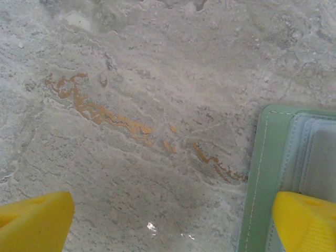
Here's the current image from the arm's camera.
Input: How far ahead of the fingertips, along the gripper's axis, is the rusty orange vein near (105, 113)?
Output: 3.6 centimeters.
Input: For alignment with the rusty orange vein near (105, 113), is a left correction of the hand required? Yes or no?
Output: Yes.
